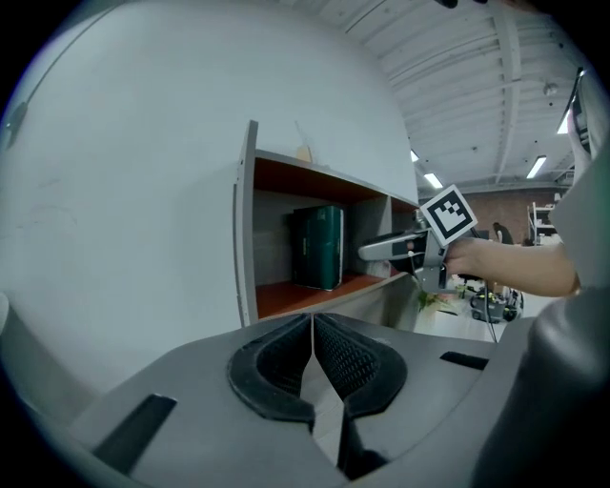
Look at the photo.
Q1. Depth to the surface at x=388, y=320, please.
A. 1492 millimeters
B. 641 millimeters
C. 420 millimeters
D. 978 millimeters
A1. B.

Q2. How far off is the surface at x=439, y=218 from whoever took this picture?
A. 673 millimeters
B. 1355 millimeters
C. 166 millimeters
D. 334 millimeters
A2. C.

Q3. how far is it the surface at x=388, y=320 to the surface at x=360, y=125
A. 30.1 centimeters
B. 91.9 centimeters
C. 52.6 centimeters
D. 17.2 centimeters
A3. B.

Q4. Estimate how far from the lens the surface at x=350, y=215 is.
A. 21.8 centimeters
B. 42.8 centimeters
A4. B.

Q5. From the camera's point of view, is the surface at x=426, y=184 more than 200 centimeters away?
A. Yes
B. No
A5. A.

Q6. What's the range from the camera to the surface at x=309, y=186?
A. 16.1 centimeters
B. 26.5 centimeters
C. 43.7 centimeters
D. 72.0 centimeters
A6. B.

